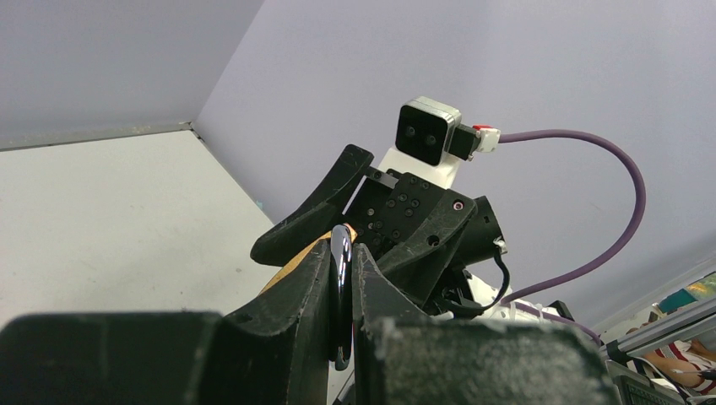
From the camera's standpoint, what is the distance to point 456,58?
71.4 cm

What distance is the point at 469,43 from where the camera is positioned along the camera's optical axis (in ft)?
2.292

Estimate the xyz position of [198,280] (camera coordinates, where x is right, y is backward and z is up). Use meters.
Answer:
(-0.293, -0.678, -0.137)

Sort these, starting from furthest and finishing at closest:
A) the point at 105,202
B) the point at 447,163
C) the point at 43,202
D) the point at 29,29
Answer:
the point at 105,202 > the point at 43,202 > the point at 29,29 > the point at 447,163

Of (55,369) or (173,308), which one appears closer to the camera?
(55,369)

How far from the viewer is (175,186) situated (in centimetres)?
78.9

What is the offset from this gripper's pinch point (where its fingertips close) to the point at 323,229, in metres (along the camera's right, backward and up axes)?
(-0.017, -0.102, 0.001)

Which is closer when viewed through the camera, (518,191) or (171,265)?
(171,265)

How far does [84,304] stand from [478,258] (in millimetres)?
556

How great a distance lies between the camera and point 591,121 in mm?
665

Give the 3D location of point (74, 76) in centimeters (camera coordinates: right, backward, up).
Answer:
(-49.0, -62.8, 22.8)

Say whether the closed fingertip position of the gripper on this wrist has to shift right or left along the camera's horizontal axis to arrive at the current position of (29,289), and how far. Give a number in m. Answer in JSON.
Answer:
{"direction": "left", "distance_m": 0.446}

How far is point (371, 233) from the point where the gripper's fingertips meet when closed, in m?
0.116

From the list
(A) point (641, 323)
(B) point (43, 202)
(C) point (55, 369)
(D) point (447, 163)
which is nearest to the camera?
(C) point (55, 369)

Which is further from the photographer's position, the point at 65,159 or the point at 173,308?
the point at 65,159

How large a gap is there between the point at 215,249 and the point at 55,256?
263 mm

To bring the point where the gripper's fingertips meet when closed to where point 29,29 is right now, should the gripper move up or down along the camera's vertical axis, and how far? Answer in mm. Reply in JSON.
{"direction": "up", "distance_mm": 273}

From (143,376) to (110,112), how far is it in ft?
2.941

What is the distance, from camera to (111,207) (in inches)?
25.89

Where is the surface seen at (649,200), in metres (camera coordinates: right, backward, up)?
(0.547, -0.672, 0.013)

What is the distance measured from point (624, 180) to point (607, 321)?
30.8cm

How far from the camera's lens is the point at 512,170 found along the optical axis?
0.743 metres

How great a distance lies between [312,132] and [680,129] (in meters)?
0.710

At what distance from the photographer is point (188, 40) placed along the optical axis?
75.1cm

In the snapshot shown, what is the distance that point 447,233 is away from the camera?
0.752 feet

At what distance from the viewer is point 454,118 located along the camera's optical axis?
0.867ft

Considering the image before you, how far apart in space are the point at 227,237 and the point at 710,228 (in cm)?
93.0
